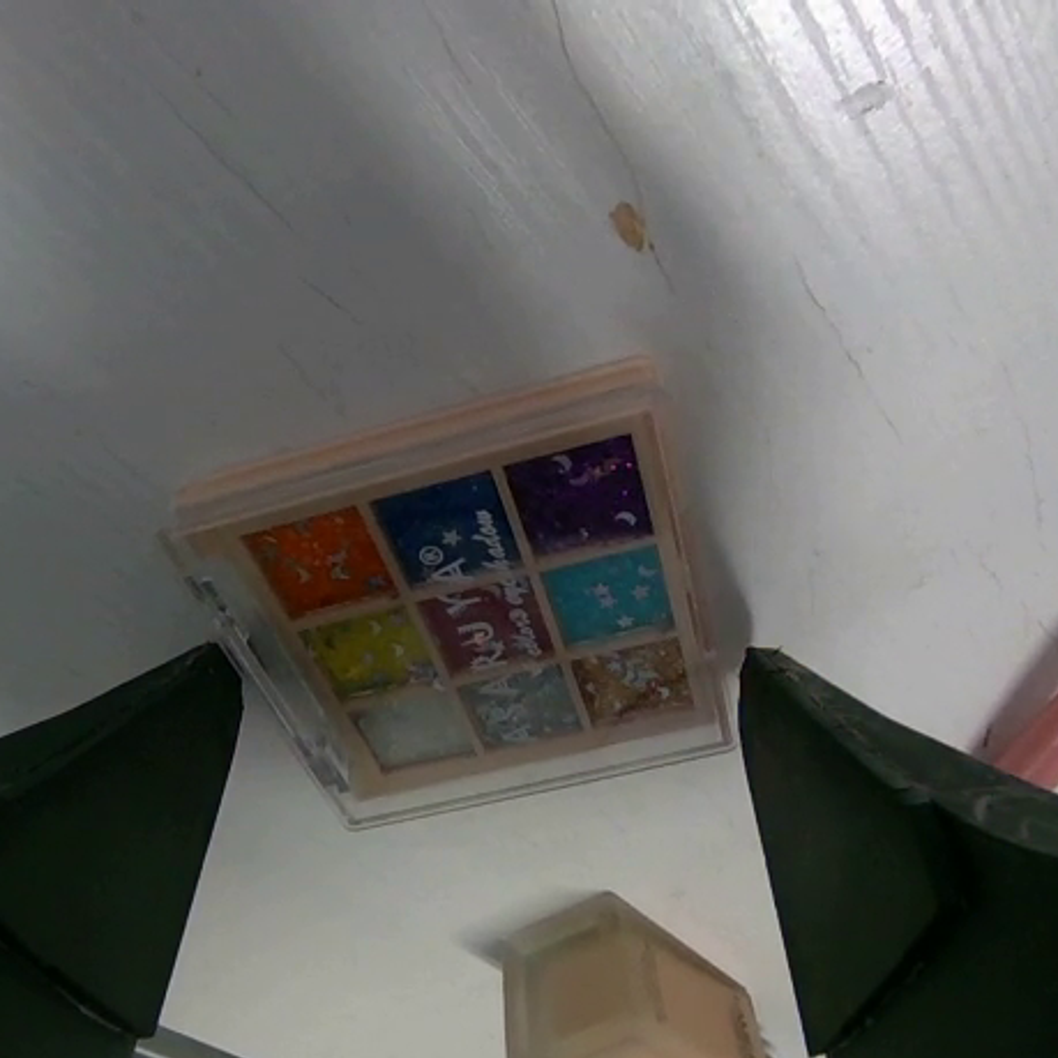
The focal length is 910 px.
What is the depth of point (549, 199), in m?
0.106
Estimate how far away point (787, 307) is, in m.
0.116
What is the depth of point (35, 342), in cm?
11.4
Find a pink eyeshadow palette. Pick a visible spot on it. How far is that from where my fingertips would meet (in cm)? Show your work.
Where the fingertips would meet: pixel (484, 664), depth ≈ 14.9 cm
Pink eyeshadow palette: pixel (455, 600), depth ≈ 13.8 cm
Ahead = object depth - fingertip depth = 13.8 - 14.9 = -1.1 cm
Right of the fingertips ≈ -0.4 cm
Down from the fingertips ≈ -1.1 cm
Straight-line distance = √(ahead² + right² + down²) = √((-1.1)² + (-0.4)² + (-1.1)²) = 1.6 cm
